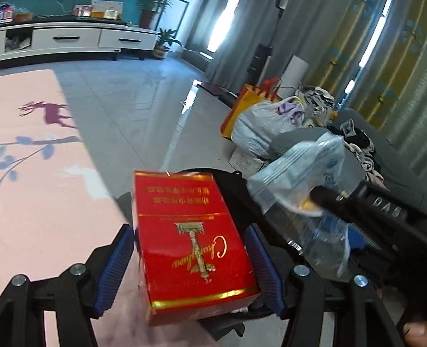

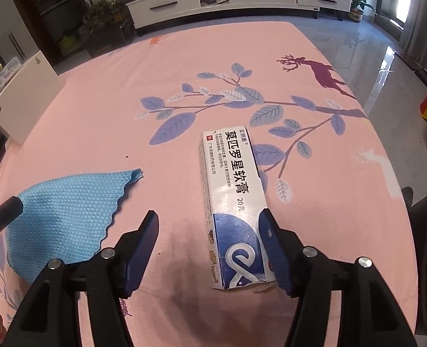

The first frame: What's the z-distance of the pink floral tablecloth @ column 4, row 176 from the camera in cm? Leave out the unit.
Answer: 15.9
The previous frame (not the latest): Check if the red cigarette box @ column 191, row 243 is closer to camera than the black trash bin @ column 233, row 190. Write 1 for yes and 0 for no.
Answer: 1
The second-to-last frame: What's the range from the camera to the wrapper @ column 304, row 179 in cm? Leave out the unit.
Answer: 16.2
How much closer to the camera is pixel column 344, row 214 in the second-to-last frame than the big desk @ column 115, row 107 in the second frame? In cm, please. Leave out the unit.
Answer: 11.0
